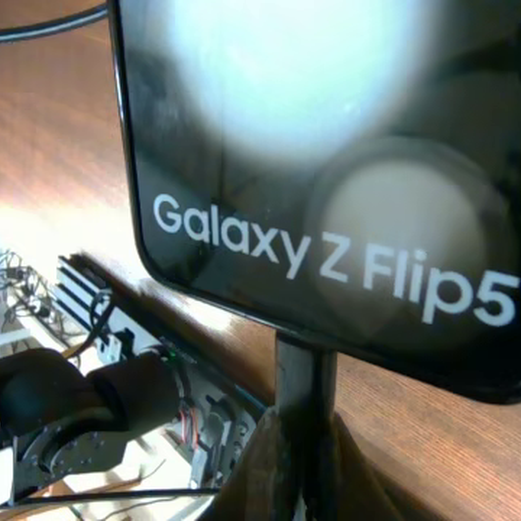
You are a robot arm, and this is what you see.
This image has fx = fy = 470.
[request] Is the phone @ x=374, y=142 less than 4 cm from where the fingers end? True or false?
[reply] false
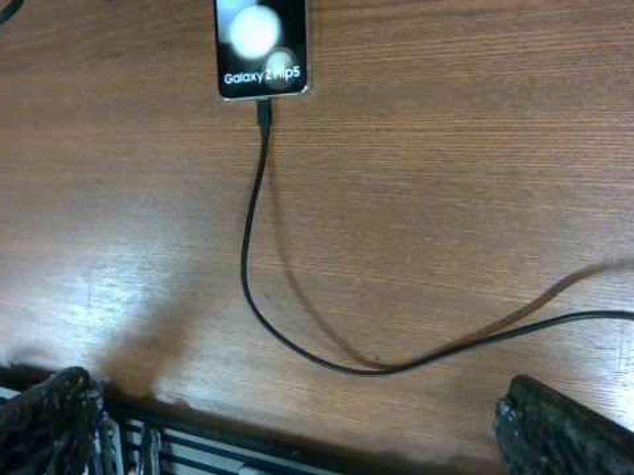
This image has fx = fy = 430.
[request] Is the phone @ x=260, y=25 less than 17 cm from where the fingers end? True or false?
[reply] false
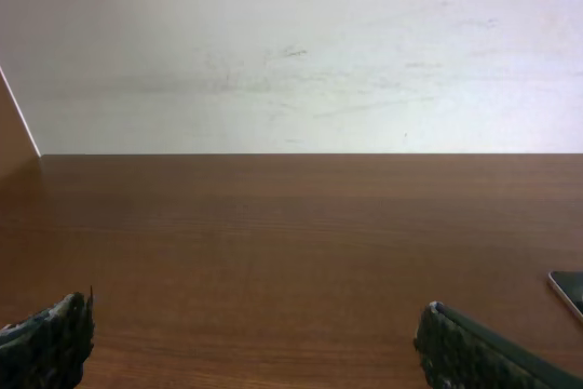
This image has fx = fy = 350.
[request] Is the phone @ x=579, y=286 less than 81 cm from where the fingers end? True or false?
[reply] true
